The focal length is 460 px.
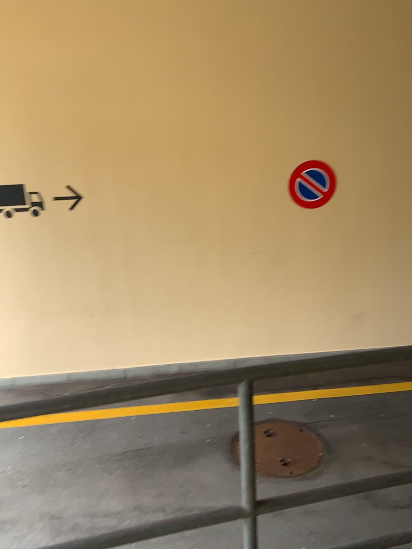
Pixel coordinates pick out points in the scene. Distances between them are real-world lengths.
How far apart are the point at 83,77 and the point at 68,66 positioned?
0.54 feet

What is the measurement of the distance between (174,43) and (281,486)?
13.1 ft

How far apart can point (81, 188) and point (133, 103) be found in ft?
3.29

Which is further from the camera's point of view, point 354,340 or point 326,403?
point 354,340

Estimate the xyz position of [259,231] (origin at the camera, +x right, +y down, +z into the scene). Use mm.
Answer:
(582, -394, 4863)

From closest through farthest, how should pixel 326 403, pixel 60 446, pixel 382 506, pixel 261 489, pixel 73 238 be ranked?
pixel 382 506 → pixel 261 489 → pixel 60 446 → pixel 326 403 → pixel 73 238

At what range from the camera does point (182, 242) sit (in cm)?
486

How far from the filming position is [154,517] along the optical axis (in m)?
3.12

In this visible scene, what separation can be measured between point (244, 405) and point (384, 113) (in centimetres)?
416

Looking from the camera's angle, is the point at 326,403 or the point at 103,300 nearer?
the point at 326,403

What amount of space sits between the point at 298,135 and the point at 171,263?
1869 millimetres

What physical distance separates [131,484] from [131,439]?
0.60 meters

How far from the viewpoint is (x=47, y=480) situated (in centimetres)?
358

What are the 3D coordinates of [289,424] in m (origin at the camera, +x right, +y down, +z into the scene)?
(0.77, 1.42, 4.14)

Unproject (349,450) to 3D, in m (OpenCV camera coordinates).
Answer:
(1.18, 1.48, 3.71)

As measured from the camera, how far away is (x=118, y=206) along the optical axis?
472 cm

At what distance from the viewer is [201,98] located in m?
4.49

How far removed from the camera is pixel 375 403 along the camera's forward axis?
14.3 ft

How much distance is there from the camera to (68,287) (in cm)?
493

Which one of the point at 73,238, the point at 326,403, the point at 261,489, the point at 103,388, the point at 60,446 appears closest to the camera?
the point at 103,388

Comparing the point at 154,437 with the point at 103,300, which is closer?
the point at 154,437

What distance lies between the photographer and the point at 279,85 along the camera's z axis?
449 centimetres

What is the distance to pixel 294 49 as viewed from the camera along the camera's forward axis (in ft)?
14.5
